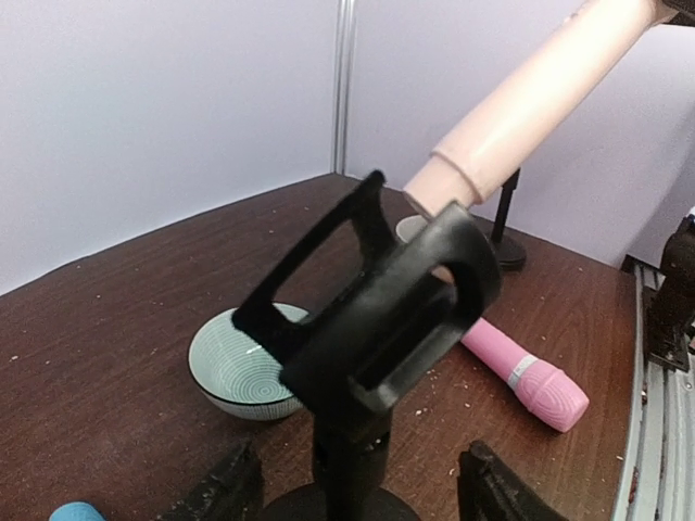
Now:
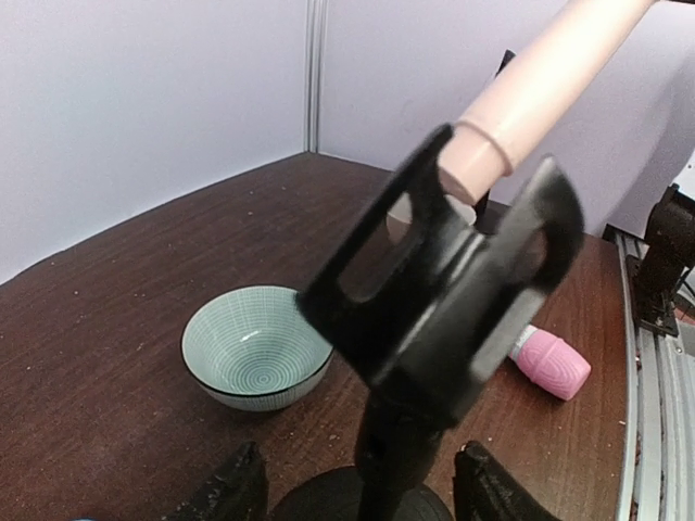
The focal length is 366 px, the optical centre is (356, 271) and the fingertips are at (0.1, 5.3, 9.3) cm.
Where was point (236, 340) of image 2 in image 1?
[242, 352]
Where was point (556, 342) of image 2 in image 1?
[555, 373]
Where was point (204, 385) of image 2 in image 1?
[207, 392]
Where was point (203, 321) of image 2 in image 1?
[211, 333]
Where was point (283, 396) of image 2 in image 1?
[280, 407]
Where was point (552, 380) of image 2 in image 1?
[548, 411]
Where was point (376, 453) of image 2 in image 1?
[321, 459]
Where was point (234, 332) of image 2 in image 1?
[240, 345]
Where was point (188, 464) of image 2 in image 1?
[186, 463]
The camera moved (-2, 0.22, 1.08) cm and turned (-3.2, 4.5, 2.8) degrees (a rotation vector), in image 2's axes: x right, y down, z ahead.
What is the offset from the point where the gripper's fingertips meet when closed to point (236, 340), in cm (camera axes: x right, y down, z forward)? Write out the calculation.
Same point in image 1: (242, 352)
Lens distortion: small
Without the rotation = (242, 352) rotated by (3.2, -4.5, -2.8) degrees = (215, 339)
Parallax in x = 215 - 236 = -21 px
Pixels from centre = 215 - 356 = -141 px
Depth = (focal length * move right - pixels from centre * move ahead) / parallax = (366 * (-2) - (-141) * 1.08) / (-21) = (-732 - (-152.28)) / (-21) = -579.72 / (-21) = 27.6 cm
Right of the camera: about -9.5 cm
Down from the camera: about 5.4 cm
From the fingertips = (right, down, depth) - fingertips = (-9.5, 5.4, 27.6) - (0.1, 5.3, 9.3) = (-9.6, 0.1, 18.3) cm
If I closed now, would that point be between the fingertips? no
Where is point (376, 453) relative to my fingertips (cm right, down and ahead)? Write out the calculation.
Same point in image 1: (321, 459)
Lens distortion: noticeable, but triangulation still works here
Without the rotation = (321, 459) rotated by (3.2, -4.5, -2.8) degrees = (302, 438)
Parallax in x = 302 - 376 = -74 px
Pixels from centre = 302 - 356 = -54 px
Depth = (focal length * move right - pixels from centre * move ahead) / parallax = (366 * (-2) - (-54) * 1.08) / (-74) = (-732 - (-58.32)) / (-74) = -673.68 / (-74) = 9.1 cm
Right of the camera: about 0.5 cm
Down from the camera: about 4.9 cm
From the fingertips = (right, down, depth) - fingertips = (0.5, 4.9, 9.1) - (0.1, 5.3, 9.3) = (0.4, -0.4, -0.2) cm
If I closed now, would that point be between the fingertips? yes
